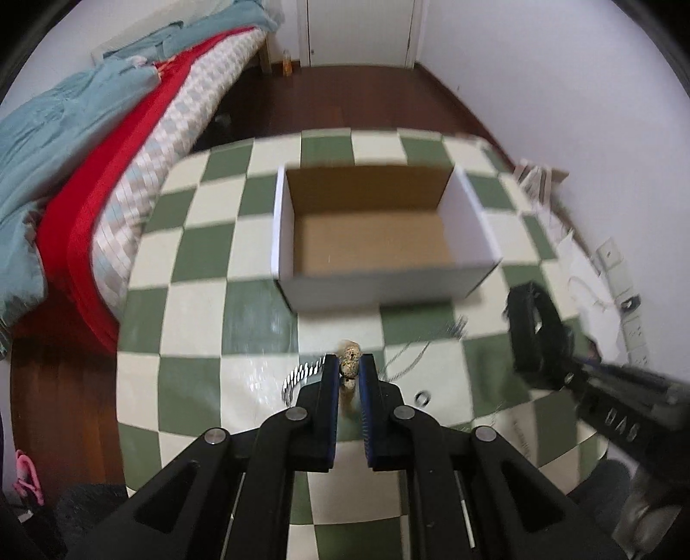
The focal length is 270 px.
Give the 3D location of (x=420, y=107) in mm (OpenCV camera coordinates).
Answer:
(430, -1086, 1235)

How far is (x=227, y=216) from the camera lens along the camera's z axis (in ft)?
0.951

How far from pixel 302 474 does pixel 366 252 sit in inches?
8.74

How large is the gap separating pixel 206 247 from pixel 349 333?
0.623 feet

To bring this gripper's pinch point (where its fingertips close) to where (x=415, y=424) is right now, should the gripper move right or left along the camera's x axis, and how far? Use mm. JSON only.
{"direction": "right", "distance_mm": 20}

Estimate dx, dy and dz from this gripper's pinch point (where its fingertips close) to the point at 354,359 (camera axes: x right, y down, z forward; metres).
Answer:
(0.004, -0.001, 0.002)

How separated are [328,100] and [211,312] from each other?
149.5 cm

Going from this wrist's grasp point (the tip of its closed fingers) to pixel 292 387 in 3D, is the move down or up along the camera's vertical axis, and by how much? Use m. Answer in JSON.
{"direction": "down", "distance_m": 0.047}

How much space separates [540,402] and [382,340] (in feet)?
0.624

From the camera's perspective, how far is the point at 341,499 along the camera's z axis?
0.571 ft

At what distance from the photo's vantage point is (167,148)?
1.221 ft

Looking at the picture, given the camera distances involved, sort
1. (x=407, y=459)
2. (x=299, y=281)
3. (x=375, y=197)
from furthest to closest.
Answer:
(x=375, y=197)
(x=299, y=281)
(x=407, y=459)

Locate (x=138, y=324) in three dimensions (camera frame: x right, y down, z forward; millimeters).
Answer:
(-236, 36, 229)

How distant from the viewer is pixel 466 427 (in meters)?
0.201

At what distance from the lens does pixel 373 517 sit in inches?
6.56

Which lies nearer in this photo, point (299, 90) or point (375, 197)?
point (375, 197)

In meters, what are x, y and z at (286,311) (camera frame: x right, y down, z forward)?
(-0.057, 0.018, 0.243)

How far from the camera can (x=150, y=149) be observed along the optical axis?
1.145 feet

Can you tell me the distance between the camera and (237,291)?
0.819ft

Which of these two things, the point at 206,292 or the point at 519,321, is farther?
the point at 206,292

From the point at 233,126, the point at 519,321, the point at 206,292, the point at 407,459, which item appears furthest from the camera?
the point at 233,126

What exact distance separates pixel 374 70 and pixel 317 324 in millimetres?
2179

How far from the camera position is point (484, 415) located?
205mm

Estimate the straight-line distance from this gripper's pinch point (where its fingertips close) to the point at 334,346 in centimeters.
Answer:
10.2

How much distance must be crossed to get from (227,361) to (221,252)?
0.399ft

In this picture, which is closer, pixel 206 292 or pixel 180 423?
pixel 180 423

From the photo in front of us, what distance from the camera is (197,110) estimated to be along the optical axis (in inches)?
17.82
